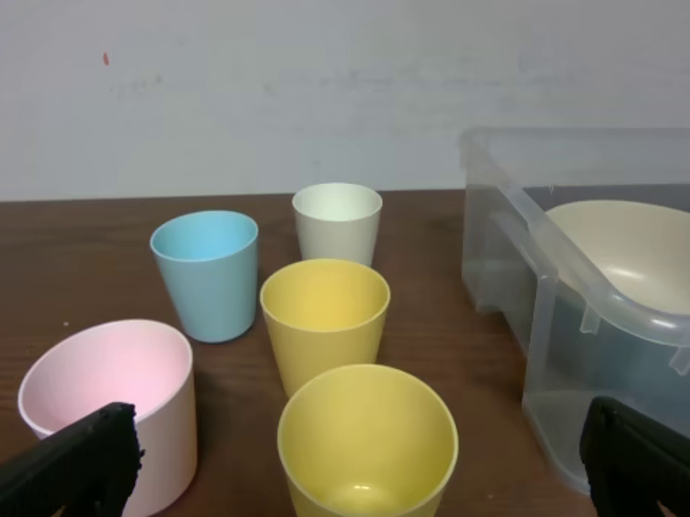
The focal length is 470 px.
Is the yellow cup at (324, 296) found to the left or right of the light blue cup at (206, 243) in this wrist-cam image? Right.
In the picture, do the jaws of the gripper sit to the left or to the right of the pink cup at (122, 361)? Right.
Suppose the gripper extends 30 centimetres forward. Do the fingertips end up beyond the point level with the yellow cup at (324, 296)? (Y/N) Y.
